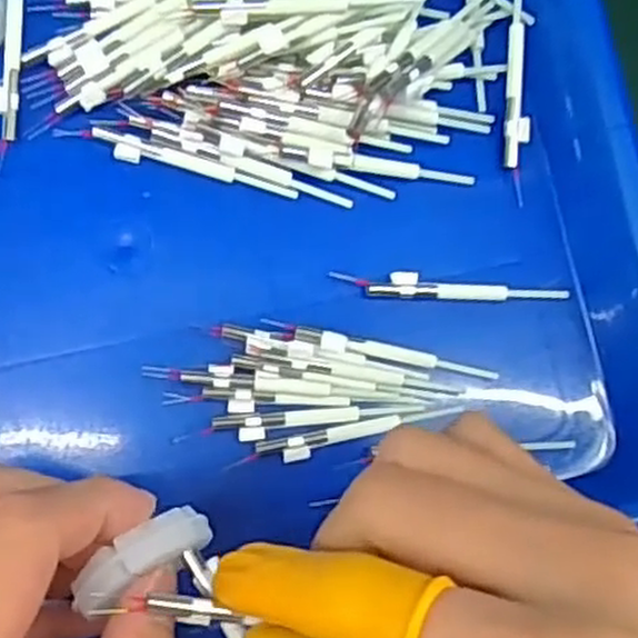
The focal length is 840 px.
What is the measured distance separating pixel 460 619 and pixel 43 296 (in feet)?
0.563

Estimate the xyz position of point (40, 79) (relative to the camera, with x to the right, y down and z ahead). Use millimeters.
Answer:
(-90, -78, 272)

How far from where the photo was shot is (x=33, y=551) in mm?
163

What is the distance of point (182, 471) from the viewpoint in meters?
0.261

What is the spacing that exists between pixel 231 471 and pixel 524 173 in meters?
0.143

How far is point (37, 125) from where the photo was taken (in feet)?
0.885

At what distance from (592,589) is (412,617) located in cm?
3.3

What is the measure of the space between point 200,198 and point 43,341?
0.069 m

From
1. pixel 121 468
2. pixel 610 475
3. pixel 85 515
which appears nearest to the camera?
pixel 85 515

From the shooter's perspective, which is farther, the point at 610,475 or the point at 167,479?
the point at 610,475

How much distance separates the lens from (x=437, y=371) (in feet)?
0.920

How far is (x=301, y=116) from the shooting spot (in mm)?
274

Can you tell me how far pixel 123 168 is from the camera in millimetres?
275

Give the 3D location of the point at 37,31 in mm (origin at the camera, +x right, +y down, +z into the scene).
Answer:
(-93, -94, 277)

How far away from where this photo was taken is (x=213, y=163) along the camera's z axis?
27.6cm

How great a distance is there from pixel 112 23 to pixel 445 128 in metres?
0.115

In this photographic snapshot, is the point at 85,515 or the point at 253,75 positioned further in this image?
the point at 253,75

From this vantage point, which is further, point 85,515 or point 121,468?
point 121,468

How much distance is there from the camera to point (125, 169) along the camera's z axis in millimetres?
275

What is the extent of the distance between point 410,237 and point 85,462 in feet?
0.428

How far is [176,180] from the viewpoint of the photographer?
277 millimetres

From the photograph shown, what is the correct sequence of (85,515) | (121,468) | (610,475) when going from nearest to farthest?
(85,515) → (121,468) → (610,475)

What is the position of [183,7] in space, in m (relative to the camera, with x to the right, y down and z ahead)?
(-0.043, -0.098, 0.271)
